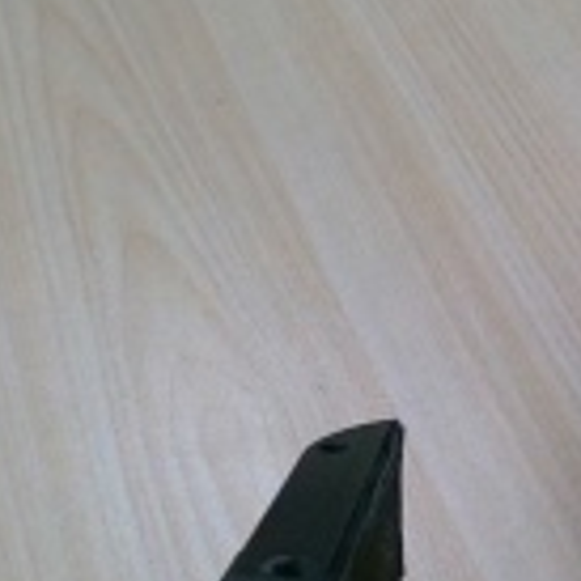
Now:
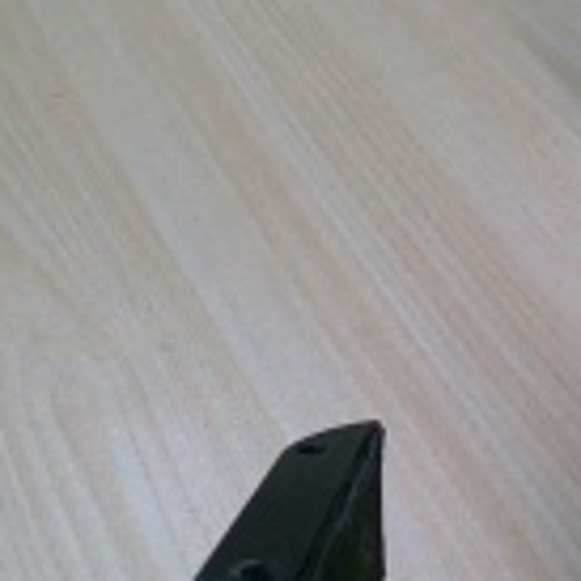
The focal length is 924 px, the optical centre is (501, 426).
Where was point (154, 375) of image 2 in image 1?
[308, 416]
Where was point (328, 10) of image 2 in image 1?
[514, 42]
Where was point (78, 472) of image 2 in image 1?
[223, 510]
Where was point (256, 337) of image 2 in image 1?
[418, 389]
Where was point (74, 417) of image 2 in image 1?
[221, 450]
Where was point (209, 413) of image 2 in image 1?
hidden
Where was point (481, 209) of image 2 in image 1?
out of view
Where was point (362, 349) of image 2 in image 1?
[531, 418]
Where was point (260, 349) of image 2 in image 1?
[422, 404]
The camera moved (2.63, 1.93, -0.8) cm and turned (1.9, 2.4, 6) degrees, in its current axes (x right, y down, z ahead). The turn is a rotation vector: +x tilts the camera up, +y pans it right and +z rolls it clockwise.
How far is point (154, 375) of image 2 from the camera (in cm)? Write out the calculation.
In image 1: (308, 416)
Lens distortion: small
With the camera's turn undone = (308, 416) rotated by (-1.9, -2.4, -6) degrees = (269, 469)
Shift in x = 269 − 154 = 115 px
Pixels from centre = 269 − 501 = -232 px
Depth = (focal length × move right − pixels from centre × move ahead) ÷ shift = (924 × 2.63 − (-232) × (-0.8)) ÷ 115 = (2430.12 − 185.6) ÷ 115 = 2244.52 ÷ 115 = 19.5 cm
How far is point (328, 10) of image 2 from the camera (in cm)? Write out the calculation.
In image 1: (514, 42)
Lens distortion: small
With the camera's turn undone = (514, 42) rotated by (-1.9, -2.4, -6) degrees = (437, 80)
Shift in x = 437 − 328 = 109 px
Pixels from centre = 437 − 501 = -64 px
Depth = (focal length × move right − pixels from centre × move ahead) ÷ shift = (924 × 2.63 − (-64) × (-0.8)) ÷ 109 = (2430.12 − 51.2) ÷ 109 = 2378.92 ÷ 109 = 21.8 cm
